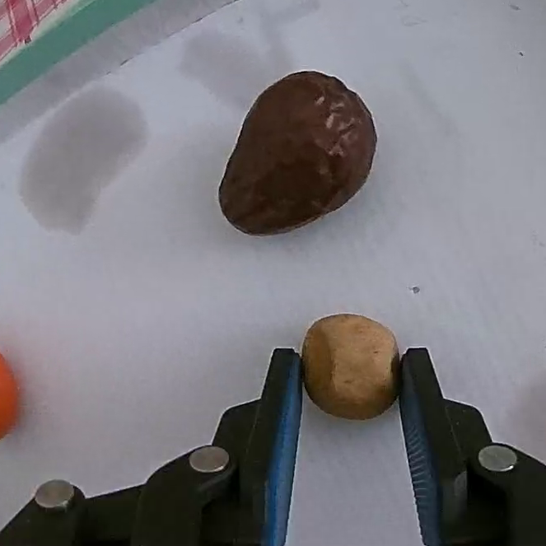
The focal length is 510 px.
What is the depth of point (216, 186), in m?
0.150
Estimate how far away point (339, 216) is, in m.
0.141
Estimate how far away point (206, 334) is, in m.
0.142
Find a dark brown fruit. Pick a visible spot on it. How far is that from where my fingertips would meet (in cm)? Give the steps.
Where the fingertips would meet: pixel (348, 374), depth ≈ 12.9 cm
Dark brown fruit: pixel (303, 154), depth ≈ 11.6 cm
Forward = object depth − fingertip depth = 11.6 − 12.9 = -1.3 cm
Right of the fingertips ≈ -1.1 cm
Down from the fingertips ≈ -5.5 cm
Straight-line distance = √(forward² + right² + down²) = √((-1.3)² + (-1.1)² + (-5.5)²) = 5.8 cm
